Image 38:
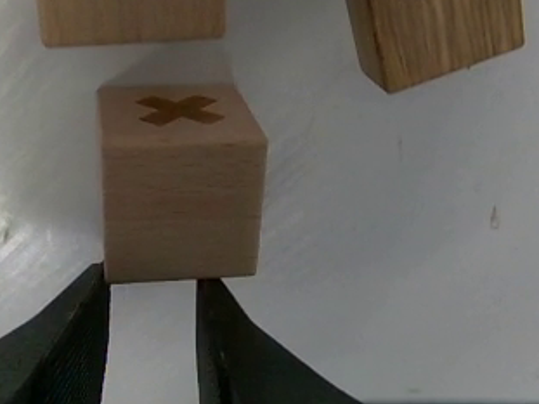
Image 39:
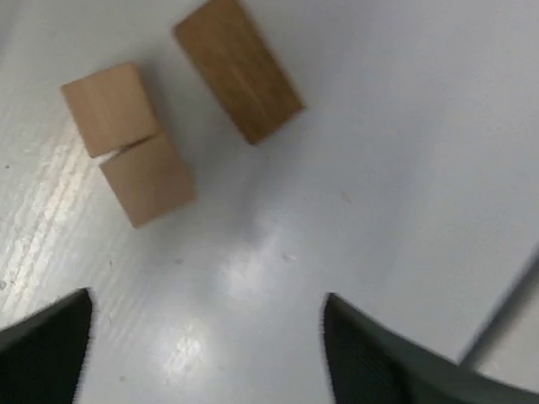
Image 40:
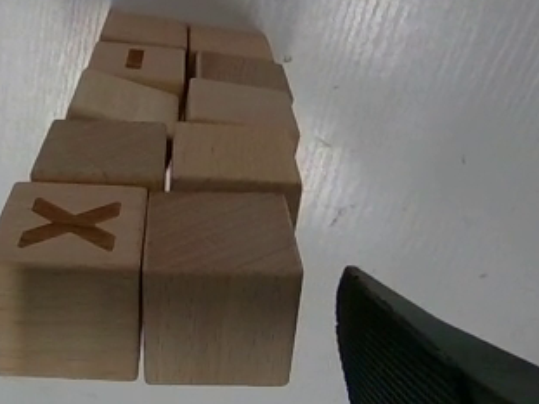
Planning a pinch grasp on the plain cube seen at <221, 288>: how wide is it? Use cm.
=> 3.0 cm.
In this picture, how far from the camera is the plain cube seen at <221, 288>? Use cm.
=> 12.9 cm.
